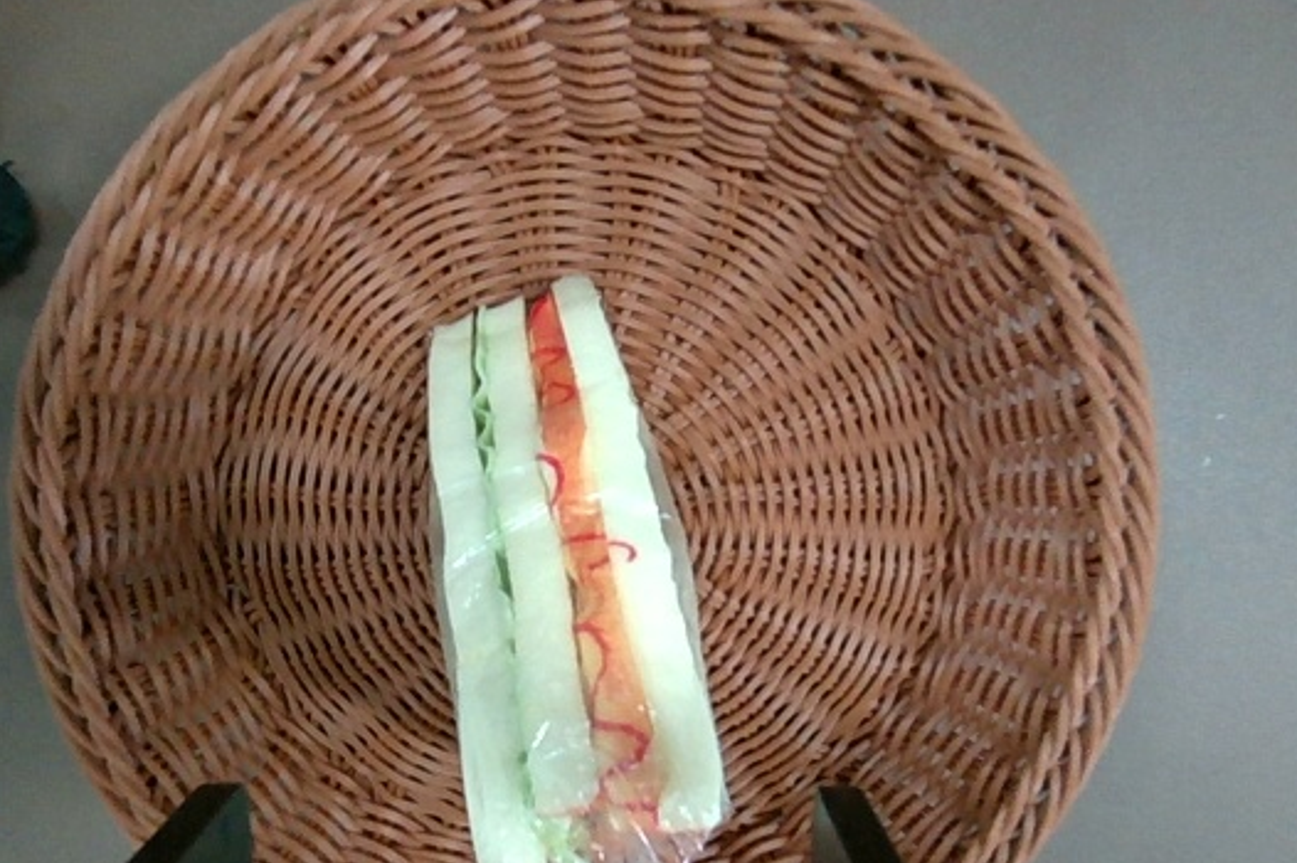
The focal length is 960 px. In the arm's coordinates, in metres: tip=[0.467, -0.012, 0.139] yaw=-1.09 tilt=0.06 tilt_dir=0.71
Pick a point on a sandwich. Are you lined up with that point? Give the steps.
Sandwich: pixel (560, 610)
Where the gripper would land: (547, 766)
Error right in the picture ≈ 0.001 m
Error up in the picture ≈ 0.024 m
Picture right, in the arm's axes = (cos(yaw), sin(yaw)) = (cos(-1.09), sin(-1.09)) = (0.462, -0.887)
Picture up, in the arm's axes = (-sin(yaw), cos(yaw)) = (0.887, 0.462)
Move = error right × picture right + error up × picture up = 0.001 × (0.462, -0.887) + 0.024 × (0.887, 0.462) = (0.022, 0.010) m
Target = tip + move = (0.467, -0.012) + (0.022, 0.010) = (0.489, -0.002) m
Length of the move = √(0.022² + 0.010²) = 0.024 m
Lined up (within 0.02 m)? 0.024 ≥ 0.02, so no
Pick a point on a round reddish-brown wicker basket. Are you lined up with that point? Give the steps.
Round reddish-brown wicker basket: pixel (925, 361)
Where the gripper would land: (547, 766)
Error right in the picture ≈ 0.102 m
Error up in the picture ≈ 0.077 m
Picture right, in the arm's axes = (cos(yaw), sin(yaw)) = (cos(-1.09), sin(-1.09)) = (0.462, -0.887)
Picture up, in the arm's axes = (-sin(yaw), cos(yaw)) = (0.887, 0.462)
Move = error right × picture right + error up × picture up = 0.102 × (0.462, -0.887) + 0.077 × (0.887, 0.462) = (0.115, -0.055) m
Target = tip + move = (0.467, -0.012) + (0.115, -0.055) = (0.582, -0.067) m
Length of the move = √(0.115² + (-0.055)²) = 0.127 m
Lined up (within 0.02 m)? 0.127 ≥ 0.02, so no
